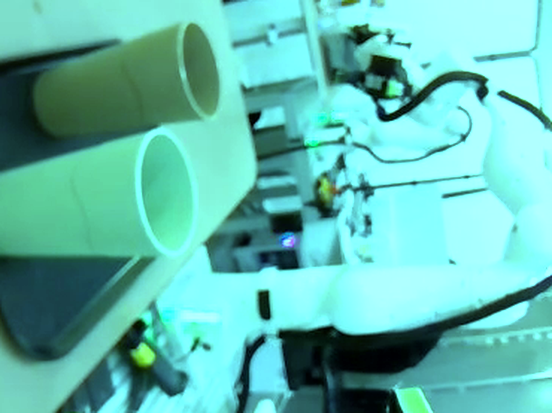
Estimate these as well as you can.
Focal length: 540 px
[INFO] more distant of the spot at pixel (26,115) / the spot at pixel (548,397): spot at pixel (548,397)
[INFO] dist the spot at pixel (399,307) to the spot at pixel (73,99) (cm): 64
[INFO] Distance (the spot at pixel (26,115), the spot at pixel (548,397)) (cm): 389
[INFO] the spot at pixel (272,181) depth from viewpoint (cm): 273
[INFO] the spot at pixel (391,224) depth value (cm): 256
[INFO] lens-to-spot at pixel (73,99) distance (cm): 44
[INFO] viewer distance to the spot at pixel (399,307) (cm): 88
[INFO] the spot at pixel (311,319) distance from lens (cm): 95
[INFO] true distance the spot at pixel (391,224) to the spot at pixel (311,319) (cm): 169
